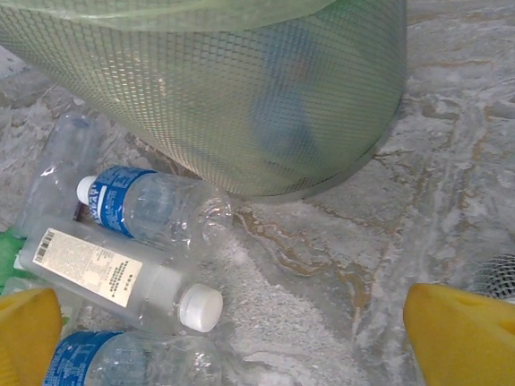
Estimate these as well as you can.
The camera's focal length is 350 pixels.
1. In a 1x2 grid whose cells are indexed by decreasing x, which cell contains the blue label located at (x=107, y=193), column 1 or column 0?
column 1
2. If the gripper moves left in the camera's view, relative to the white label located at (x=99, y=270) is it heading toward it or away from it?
toward it
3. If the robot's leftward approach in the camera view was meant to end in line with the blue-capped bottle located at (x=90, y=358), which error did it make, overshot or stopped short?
stopped short
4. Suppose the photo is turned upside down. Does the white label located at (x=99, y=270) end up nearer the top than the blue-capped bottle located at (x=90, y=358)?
no
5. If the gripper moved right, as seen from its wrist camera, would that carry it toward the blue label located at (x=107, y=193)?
no
